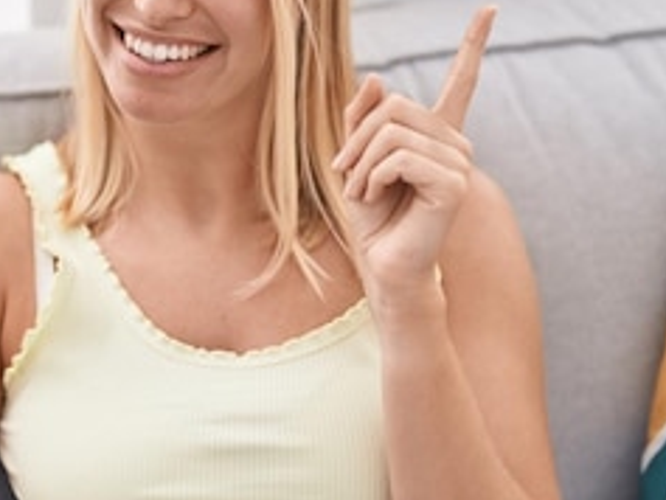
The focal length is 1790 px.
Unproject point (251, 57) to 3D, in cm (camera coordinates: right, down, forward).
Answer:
(-6, -14, 129)

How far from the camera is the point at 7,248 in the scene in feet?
4.32

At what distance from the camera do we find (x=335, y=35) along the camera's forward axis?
1.34 m

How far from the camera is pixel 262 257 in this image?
1354 mm

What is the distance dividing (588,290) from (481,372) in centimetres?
24

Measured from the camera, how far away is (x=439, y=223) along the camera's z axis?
3.86 ft

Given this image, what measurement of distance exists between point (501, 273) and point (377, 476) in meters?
0.18

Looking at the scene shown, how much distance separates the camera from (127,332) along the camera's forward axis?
4.23 feet

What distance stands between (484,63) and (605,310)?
0.24 meters

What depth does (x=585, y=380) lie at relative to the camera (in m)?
1.51

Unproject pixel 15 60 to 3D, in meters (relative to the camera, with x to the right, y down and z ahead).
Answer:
(-0.26, -0.16, 1.46)

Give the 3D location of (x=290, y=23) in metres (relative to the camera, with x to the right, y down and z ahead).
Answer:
(-0.03, -0.16, 1.27)

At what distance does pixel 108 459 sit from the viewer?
4.10ft

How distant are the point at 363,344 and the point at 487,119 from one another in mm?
303

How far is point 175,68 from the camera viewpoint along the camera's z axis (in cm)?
126

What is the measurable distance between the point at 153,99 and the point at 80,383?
0.69ft

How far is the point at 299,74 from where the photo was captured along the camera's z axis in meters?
1.34

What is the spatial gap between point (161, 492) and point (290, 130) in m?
0.29
